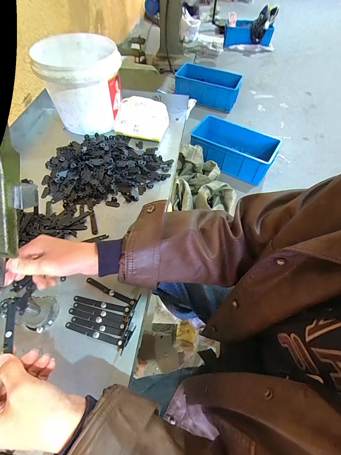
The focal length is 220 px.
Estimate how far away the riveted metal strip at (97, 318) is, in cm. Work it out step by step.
Edges: (69, 309), (126, 324)
Physical size: about 8.7 cm
Size in pixels = sqrt((126 - 69)^2 + (324 - 309)^2) = 59 px
Depth = focal length * physical size / size in pixels = 220 * 8.7 / 59 = 32.4 cm
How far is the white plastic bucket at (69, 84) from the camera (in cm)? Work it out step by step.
Edges: (75, 33), (75, 134)
Physical size: about 24.6 cm
Size in pixels = 134 - 33 = 101 px
Depth = focal length * physical size / size in pixels = 220 * 24.6 / 101 = 53.6 cm
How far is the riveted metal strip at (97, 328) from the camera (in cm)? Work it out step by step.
Edges: (71, 320), (123, 333)
Physical size: about 7.9 cm
Size in pixels = sqrt((123 - 71)^2 + (333 - 320)^2) = 54 px
Depth = focal length * physical size / size in pixels = 220 * 7.9 / 54 = 32.2 cm
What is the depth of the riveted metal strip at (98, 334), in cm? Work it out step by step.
Edges: (65, 325), (124, 344)
Physical size: about 8.9 cm
Size in pixels = sqrt((124 - 65)^2 + (344 - 325)^2) = 62 px
Depth = focal length * physical size / size in pixels = 220 * 8.9 / 62 = 31.6 cm
